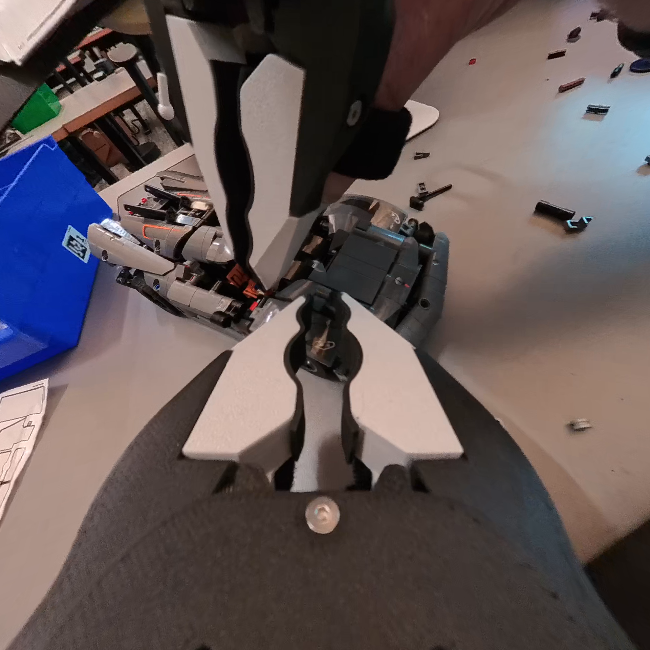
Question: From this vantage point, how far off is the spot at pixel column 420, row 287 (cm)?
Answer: 16.7 cm

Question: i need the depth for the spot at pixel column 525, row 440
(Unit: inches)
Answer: 5.4 in

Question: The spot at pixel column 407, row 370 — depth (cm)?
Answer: 8.6 cm

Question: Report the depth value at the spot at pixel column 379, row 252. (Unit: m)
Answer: 0.166 m

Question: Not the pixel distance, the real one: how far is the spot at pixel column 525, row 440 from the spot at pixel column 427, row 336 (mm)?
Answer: 74 mm

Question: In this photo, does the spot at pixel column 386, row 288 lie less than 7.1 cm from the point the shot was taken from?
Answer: no

